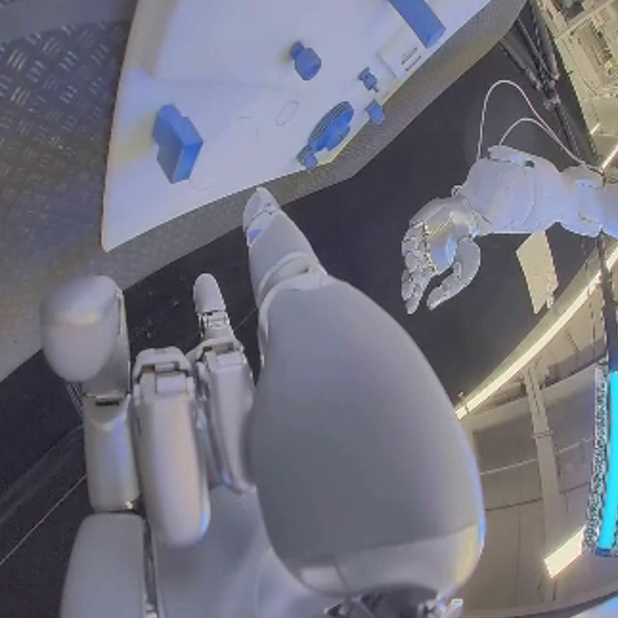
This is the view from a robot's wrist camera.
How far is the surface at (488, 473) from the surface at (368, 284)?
101.1 inches.
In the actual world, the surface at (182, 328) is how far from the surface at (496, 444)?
124.0 inches.
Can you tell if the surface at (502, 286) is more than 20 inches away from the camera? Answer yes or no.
Yes.
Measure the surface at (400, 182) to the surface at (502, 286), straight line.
24.5 inches.
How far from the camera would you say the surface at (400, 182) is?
40.2 inches.
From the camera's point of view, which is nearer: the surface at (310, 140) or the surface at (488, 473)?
The surface at (310, 140).
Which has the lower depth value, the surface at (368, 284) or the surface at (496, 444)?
The surface at (368, 284).
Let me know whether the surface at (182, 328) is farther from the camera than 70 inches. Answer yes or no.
No.
